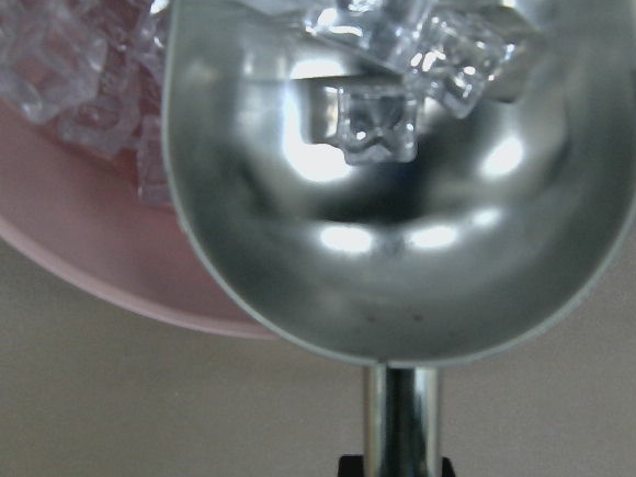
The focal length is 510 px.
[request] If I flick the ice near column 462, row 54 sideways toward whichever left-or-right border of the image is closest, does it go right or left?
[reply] right
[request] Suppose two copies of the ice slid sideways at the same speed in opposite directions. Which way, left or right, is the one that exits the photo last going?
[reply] left
